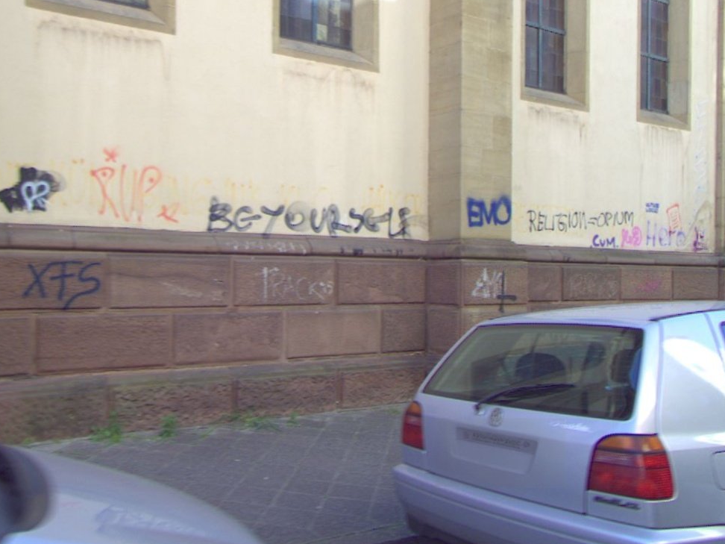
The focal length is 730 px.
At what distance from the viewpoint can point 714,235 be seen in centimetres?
1217

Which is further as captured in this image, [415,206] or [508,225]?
[508,225]

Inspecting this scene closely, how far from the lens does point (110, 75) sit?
615 centimetres

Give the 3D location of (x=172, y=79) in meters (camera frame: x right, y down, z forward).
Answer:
(-1.73, -1.69, 6.52)

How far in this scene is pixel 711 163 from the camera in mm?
12188

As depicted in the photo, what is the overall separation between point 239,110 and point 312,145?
0.90m

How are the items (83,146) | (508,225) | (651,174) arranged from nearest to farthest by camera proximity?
(83,146) < (508,225) < (651,174)

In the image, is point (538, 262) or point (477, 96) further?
point (538, 262)

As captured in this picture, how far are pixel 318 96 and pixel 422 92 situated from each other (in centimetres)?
149

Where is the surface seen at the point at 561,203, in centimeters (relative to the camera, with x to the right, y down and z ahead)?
(254, -86, 1002)

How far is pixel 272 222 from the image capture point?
721cm

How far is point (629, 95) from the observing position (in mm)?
10923

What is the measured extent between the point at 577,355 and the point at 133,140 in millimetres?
4440

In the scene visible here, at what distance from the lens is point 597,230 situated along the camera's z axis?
10523 mm

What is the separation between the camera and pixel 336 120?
7703mm

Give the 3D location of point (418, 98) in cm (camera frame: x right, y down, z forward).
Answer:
(60, -188, 842)

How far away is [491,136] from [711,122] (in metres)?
5.45

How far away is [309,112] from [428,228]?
1894 mm

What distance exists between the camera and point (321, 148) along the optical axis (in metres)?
7.60

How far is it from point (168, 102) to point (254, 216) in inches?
52.4

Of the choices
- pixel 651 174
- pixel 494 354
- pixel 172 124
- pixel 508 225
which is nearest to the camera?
pixel 494 354

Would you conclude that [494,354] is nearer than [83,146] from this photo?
Yes

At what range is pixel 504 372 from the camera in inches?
136
